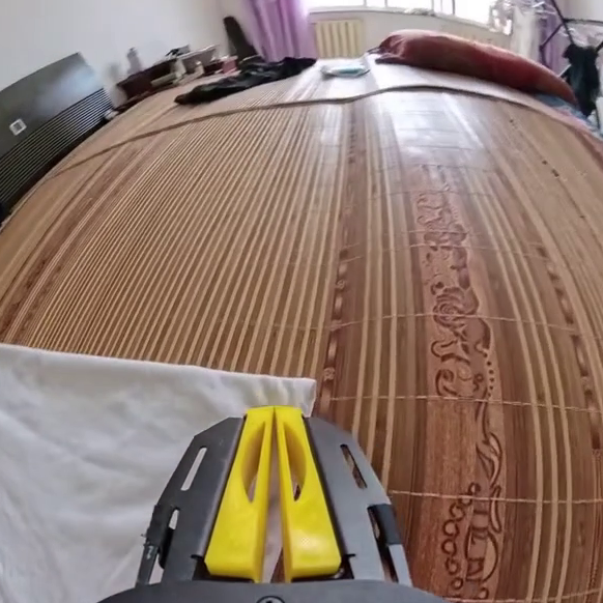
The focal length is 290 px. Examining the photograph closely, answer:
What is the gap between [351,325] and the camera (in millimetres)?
297

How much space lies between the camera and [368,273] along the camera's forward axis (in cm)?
34.0

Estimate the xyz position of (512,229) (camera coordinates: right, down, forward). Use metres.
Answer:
(0.279, -0.111, 0.339)

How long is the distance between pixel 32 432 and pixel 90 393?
0.416 feet

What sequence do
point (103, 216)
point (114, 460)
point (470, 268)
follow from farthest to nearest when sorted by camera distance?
point (103, 216) > point (470, 268) > point (114, 460)

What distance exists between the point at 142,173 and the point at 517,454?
888 mm

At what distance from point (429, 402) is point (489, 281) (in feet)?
0.533

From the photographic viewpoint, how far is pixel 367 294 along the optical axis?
12.59 inches

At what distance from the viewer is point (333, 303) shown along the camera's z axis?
32.3 cm

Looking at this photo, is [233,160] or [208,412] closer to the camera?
[208,412]

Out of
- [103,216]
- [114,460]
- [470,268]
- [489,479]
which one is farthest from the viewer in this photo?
[103,216]

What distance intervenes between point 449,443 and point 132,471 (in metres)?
0.305

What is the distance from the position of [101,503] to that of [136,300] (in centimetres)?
27.2

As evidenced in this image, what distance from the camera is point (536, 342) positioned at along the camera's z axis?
0.237 m

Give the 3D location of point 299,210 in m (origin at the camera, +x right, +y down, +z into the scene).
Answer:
(-0.001, -0.138, 0.445)

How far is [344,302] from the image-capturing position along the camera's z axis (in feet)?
1.052

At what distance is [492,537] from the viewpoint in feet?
0.472

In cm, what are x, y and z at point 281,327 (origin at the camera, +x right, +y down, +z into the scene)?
(-2.2, 2.8, 31.4)

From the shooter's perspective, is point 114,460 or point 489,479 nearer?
point 489,479

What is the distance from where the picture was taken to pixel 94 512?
0.207 metres

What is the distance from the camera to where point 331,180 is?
487mm

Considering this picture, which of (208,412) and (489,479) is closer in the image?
(489,479)

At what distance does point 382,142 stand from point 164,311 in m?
0.500
